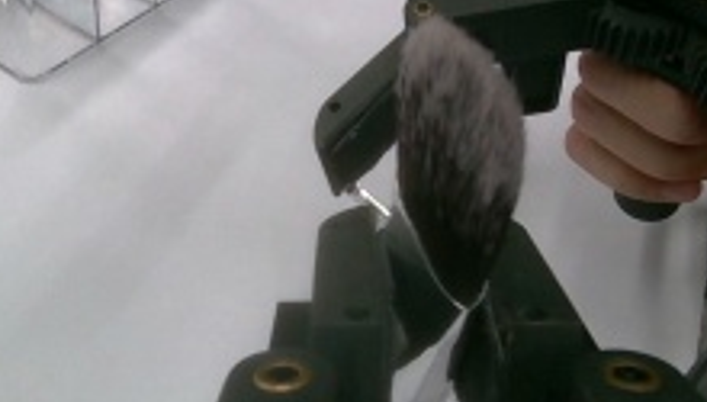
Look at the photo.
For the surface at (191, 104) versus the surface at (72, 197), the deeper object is the surface at (191, 104).
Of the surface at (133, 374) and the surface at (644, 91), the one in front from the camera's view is the surface at (644, 91).
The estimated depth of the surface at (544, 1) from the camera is 7 inches.
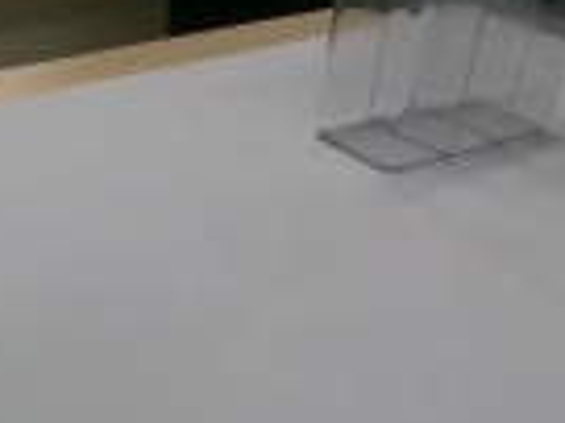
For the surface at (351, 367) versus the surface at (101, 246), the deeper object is the surface at (101, 246).
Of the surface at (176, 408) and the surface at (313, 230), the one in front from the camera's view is the surface at (176, 408).
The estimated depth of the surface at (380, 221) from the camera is 16 inches.
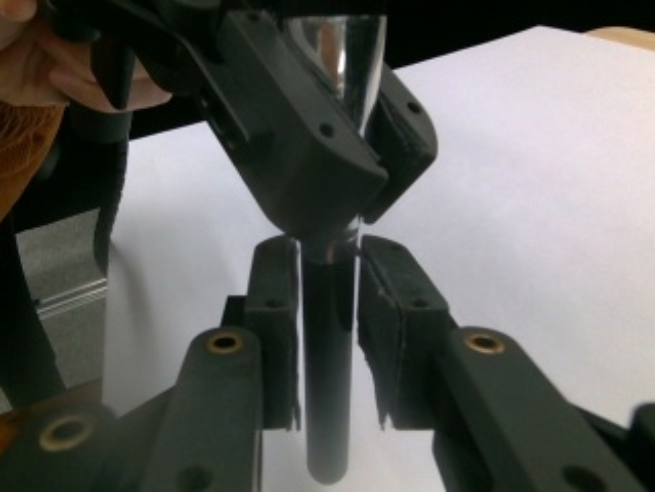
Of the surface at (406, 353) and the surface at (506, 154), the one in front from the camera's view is the surface at (406, 353).
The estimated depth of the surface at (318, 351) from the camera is 4 inches.
